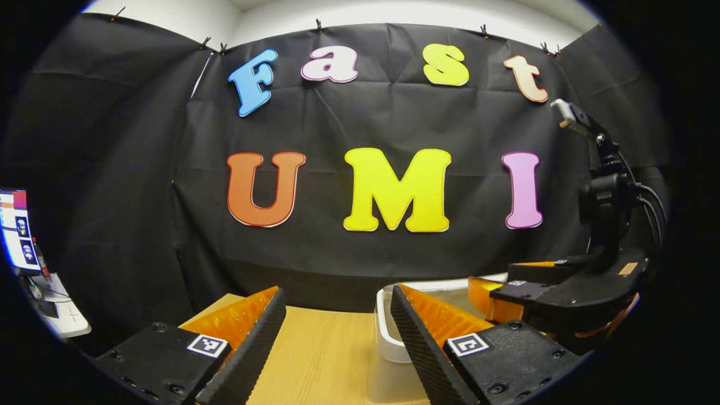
Input: How far are point x=530, y=179 and point x=322, y=200 from each other, in inches?
Output: 29.1 inches
Input: Point x=273, y=50 is it farther from camera than point x=348, y=303? Write 1 for yes and 0 for no.
Output: 1
Input: Which is closer: point x=477, y=115, point x=538, y=203?
Output: point x=538, y=203
Input: Depth estimate for point x=530, y=179, please. [inches]
Output: 25.2 inches
Input: 64 inches — is point x=322, y=284 closer than that to the camera? Write 1 for yes and 0 for no.
Output: 1
Input: Distance between point x=348, y=303 and point x=477, y=115 please
[inches]
Output: 34.6 inches
Input: At what distance from the camera does point x=322, y=200 appear, in inches?
Output: 28.5 inches
